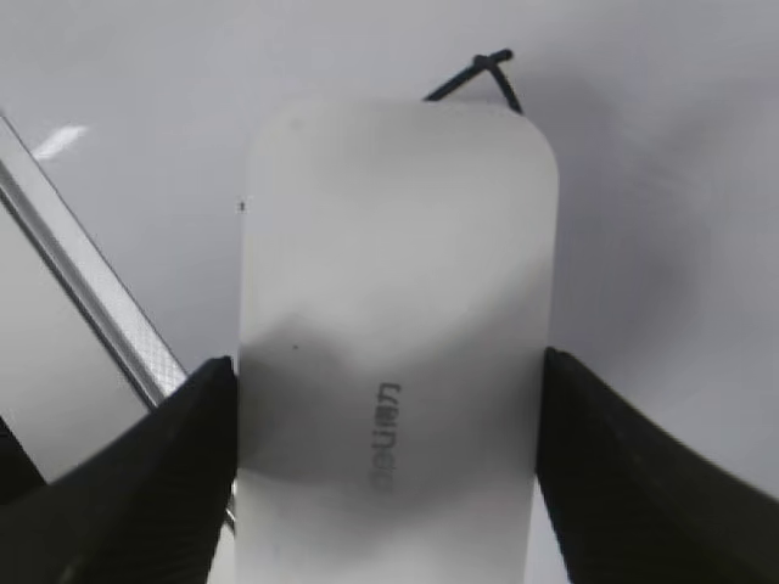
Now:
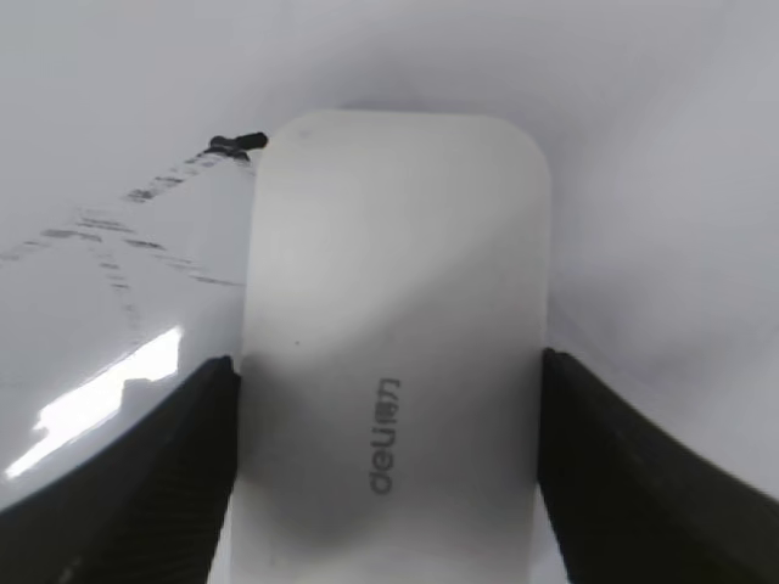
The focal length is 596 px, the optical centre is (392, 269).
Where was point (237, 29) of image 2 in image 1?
out of view
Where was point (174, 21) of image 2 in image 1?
out of view
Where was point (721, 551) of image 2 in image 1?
on the gripper
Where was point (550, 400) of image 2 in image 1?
on the gripper
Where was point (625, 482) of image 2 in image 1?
on the gripper
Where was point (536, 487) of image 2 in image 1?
on the gripper
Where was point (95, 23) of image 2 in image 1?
out of view
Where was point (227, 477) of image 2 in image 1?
on the gripper
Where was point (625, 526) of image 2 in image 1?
on the gripper
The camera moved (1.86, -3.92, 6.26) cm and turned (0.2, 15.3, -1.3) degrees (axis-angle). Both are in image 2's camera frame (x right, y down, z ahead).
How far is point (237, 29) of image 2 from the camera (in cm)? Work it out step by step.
Same point in image 1: out of view, so can't triangulate
Depth ~ 14.4 cm
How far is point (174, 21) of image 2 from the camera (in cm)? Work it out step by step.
Same point in image 1: out of view, so can't triangulate
Depth ~ 14.2 cm
